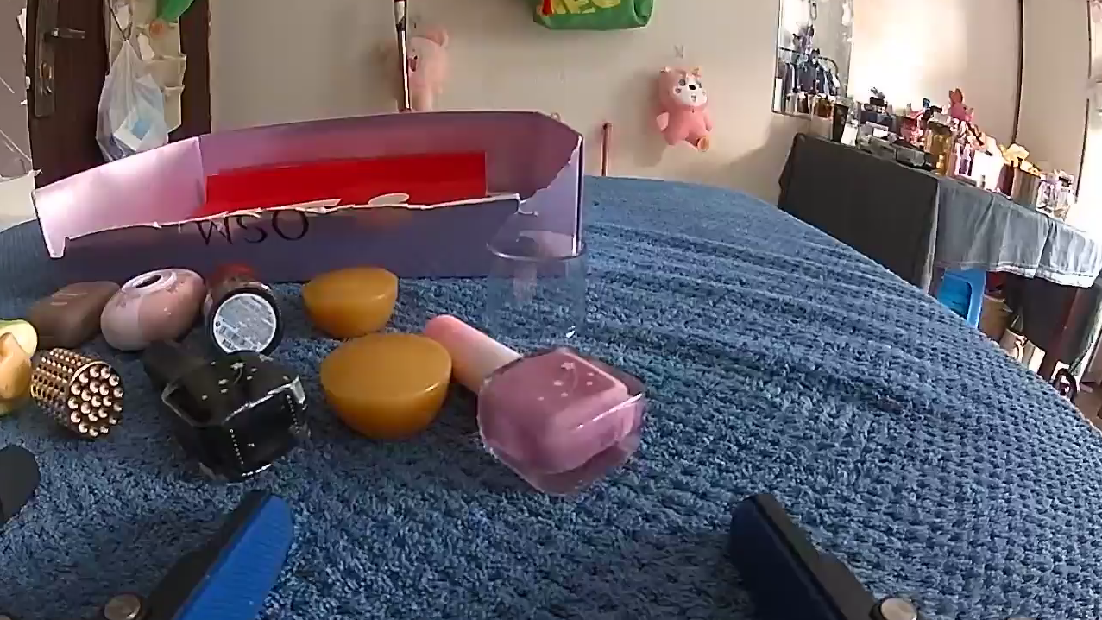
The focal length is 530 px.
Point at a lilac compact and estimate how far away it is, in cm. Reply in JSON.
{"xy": [559, 416], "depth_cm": 13.0}
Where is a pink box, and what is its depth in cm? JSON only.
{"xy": [147, 232], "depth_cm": 21.6}
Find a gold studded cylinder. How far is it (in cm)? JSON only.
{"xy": [79, 389], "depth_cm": 13.0}
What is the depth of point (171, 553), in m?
0.102
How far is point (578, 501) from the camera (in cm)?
12.7
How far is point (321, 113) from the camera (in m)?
1.371
